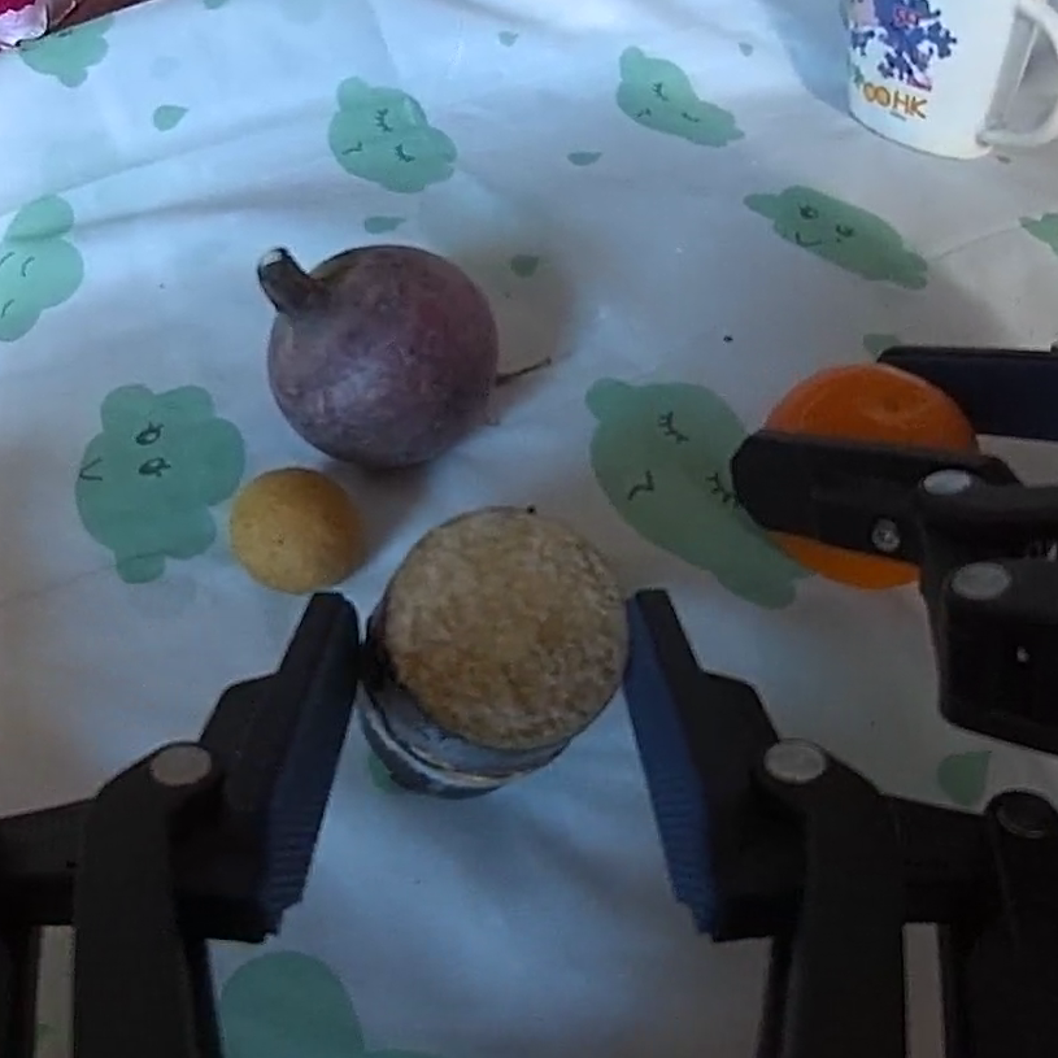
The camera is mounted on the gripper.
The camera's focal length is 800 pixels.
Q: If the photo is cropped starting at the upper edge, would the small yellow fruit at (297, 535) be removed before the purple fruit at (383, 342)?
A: No.
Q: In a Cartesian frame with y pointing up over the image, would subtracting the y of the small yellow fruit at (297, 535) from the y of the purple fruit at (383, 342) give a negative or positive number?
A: Positive.
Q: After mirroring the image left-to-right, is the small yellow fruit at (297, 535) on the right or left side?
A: Right.
